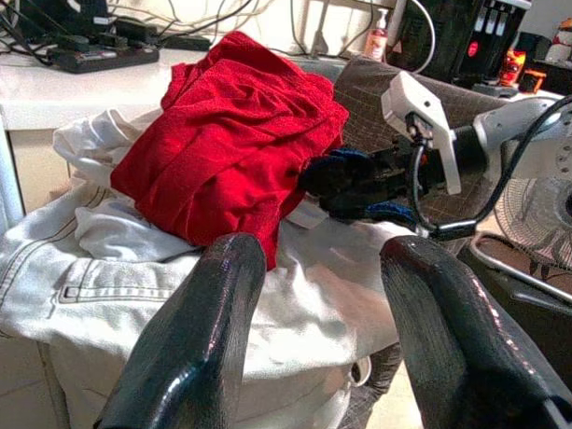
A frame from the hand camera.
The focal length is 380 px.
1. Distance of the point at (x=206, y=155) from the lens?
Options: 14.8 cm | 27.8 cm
27.8 cm
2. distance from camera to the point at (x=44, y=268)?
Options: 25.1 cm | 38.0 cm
25.1 cm
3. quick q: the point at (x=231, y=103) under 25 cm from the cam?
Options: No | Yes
No
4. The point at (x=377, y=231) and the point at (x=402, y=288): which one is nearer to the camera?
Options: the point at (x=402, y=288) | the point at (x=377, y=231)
the point at (x=402, y=288)
